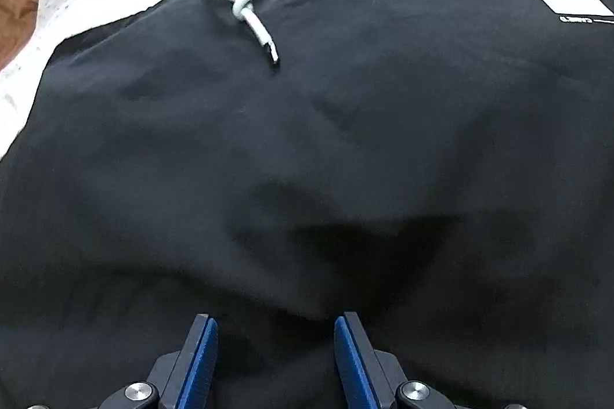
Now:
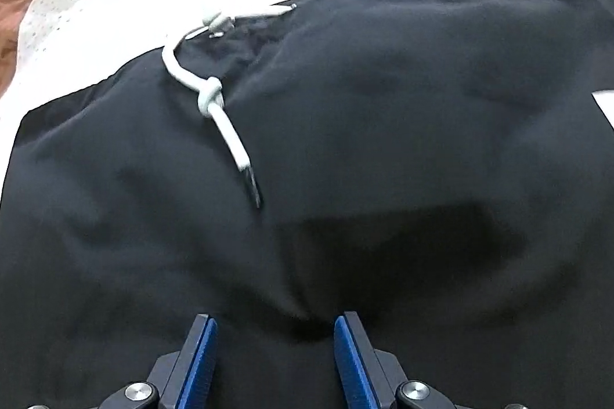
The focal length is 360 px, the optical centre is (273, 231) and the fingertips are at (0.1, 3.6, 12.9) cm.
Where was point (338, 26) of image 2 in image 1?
out of view
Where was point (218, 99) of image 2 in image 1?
[249, 6]
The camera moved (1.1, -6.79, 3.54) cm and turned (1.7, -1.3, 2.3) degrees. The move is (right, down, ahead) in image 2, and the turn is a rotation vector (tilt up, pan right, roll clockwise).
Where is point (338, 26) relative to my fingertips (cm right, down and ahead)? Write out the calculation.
Match in image 1: out of view, so can't triangulate
Depth by eye ≈ 14.5 cm
Right of the camera ≈ 3.0 cm
Down from the camera ≈ -9.5 cm
From the fingertips = (right, down, depth) - fingertips = (3.0, -9.5, 14.5) - (0.1, 3.6, 12.9) = (2.9, -13.1, 1.6) cm
Would closing now pinch that exact spot? no
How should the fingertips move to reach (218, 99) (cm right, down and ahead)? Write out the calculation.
Match in image 1: (249, 6)
Lens distortion: too large to triangulate
Depth by eye ≈ 15.0 cm
Right of the camera ≈ -2.4 cm
Down from the camera ≈ -5.9 cm
From the fingertips = (right, down, depth) - fingertips = (-2.4, -5.9, 15.0) - (0.1, 3.6, 12.9) = (-2.5, -9.5, 2.1) cm
Would closing now pinch that exact spot? no
